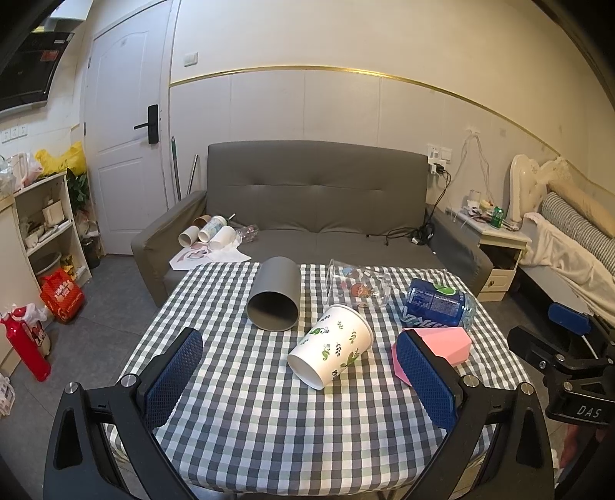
1. A pointer held at the blue plastic bottle @ (432, 306) should indicate the grey cup @ (272, 308). Which way in the image does it aim horizontally, right or left? Answer in JSON.
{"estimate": "left"}
2. If things can only be pushed leftward in the camera's view, which of the grey cup @ (272, 308) or the blue plastic bottle @ (432, 306) should be pushed to widen the gap between them? Answer in JSON.
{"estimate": "the grey cup"}
